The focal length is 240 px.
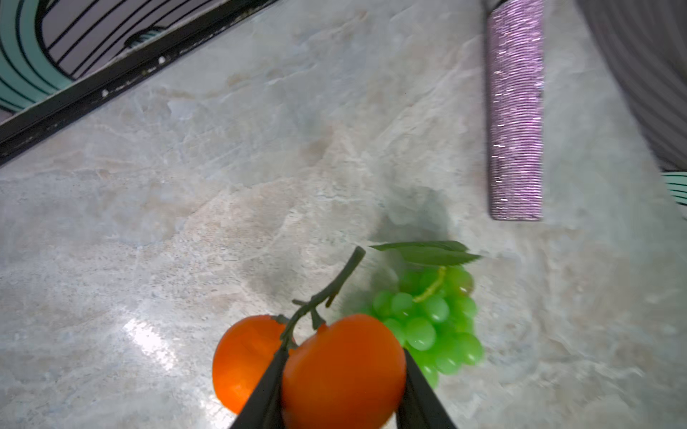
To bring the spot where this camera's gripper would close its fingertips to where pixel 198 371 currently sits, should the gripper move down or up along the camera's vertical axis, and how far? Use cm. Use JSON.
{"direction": "down", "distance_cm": 4.6}

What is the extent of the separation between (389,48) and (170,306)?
260mm

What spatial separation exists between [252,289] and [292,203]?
0.215 ft

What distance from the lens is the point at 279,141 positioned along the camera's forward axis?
18.6 cm

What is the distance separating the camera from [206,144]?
0.563 ft

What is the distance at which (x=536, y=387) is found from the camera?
245mm

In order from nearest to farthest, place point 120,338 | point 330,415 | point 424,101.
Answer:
point 330,415 < point 120,338 < point 424,101

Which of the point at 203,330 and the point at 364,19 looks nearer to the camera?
the point at 203,330

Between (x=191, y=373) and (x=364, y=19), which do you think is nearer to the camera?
(x=191, y=373)

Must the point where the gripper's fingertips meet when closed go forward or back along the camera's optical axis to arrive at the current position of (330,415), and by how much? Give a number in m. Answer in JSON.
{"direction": "back", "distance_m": 0.031}

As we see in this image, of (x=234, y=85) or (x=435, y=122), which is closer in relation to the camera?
(x=234, y=85)

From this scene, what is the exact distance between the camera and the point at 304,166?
19.0 centimetres

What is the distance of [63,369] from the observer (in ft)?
0.475

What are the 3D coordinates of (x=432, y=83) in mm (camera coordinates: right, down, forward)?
(89, -121, 226)

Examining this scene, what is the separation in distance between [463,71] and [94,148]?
0.306 m

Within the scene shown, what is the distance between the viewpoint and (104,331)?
15.1 cm

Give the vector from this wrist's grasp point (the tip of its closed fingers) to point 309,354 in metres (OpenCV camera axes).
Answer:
(-0.008, -0.013, -0.022)

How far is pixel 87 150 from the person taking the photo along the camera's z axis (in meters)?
0.153

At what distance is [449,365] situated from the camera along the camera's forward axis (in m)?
0.144

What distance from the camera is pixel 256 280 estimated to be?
0.176 meters

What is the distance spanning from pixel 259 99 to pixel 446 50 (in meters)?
0.184

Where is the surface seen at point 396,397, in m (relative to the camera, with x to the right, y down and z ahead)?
(0.017, 0.048, 0.070)

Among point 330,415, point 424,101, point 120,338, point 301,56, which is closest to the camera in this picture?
point 330,415

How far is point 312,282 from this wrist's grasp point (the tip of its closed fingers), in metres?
0.096

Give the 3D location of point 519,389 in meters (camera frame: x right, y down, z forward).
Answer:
(0.180, 0.157, 0.239)

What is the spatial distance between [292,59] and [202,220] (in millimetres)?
135

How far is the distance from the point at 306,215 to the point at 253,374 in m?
0.105
